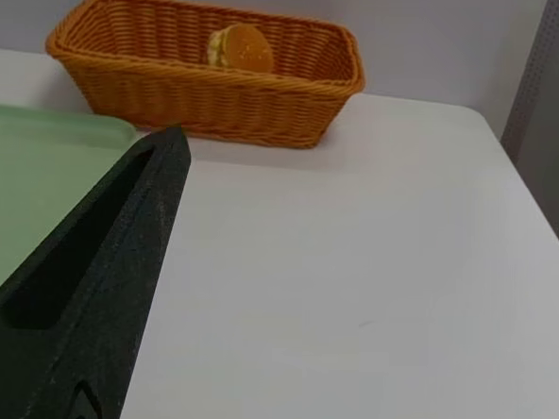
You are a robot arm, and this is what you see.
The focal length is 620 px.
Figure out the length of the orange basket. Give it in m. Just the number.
0.271
